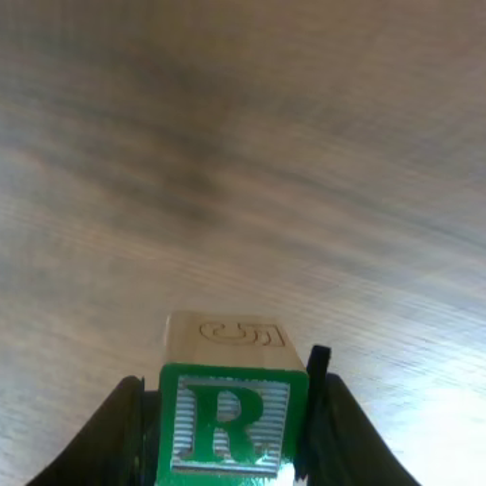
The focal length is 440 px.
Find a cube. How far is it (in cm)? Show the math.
Location: (234, 378)
Edge pixels: (162, 398), (305, 402)
Apparent span = √((305 - 162)² + (402 - 398)²) = 143 px
Physical span ≈ 2.6 cm
Depth = focal length × physical span / apparent span = 440 × 2.6 / 143 = 8.0 cm
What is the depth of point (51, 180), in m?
0.159
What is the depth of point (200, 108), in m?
0.142
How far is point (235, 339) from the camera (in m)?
0.093
